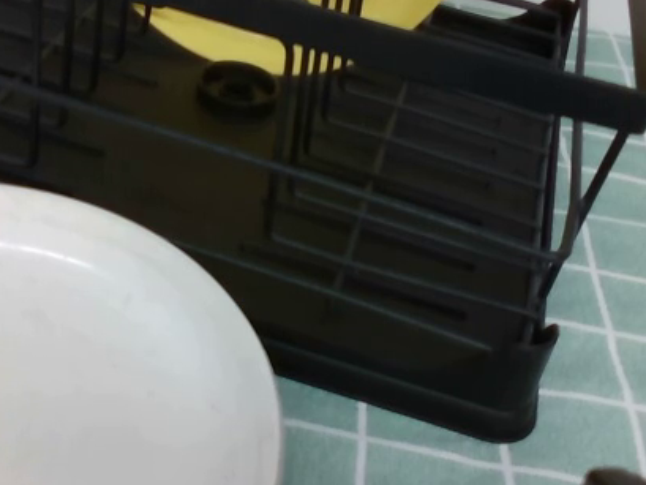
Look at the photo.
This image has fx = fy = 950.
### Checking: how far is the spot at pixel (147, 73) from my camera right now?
42.3 cm.

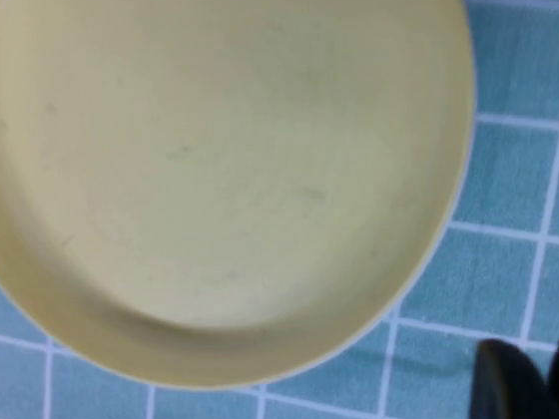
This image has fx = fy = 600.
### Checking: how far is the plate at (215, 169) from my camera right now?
25.5 cm.

